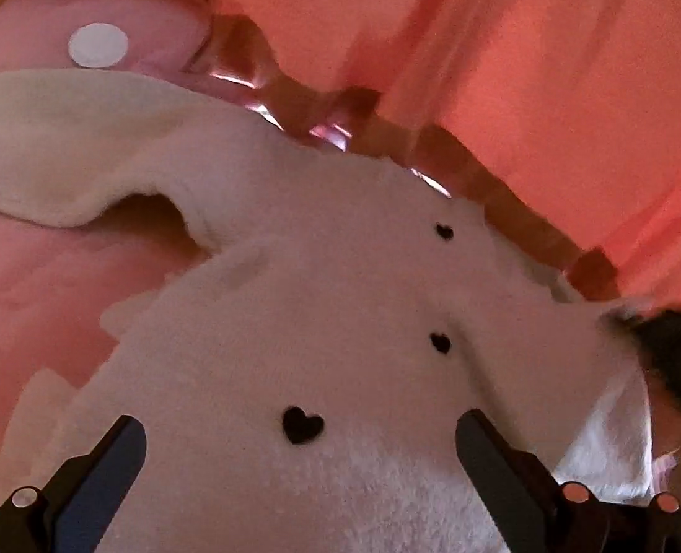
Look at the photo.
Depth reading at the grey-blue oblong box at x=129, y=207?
Grey-blue oblong box not visible.
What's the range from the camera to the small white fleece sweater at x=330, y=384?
7.7 inches.
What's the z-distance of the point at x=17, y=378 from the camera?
4.9 inches.
